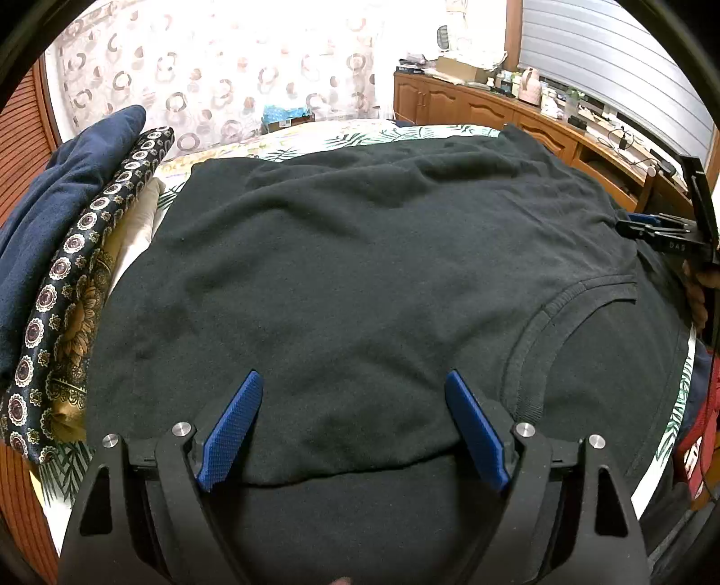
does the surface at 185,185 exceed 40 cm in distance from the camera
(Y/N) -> N
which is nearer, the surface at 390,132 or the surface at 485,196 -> surface at 485,196
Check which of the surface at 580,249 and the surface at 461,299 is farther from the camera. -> surface at 580,249
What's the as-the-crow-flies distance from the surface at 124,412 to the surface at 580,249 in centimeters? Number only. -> 33.3
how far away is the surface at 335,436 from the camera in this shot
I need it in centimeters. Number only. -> 10.3
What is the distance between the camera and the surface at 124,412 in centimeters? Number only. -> 8.8
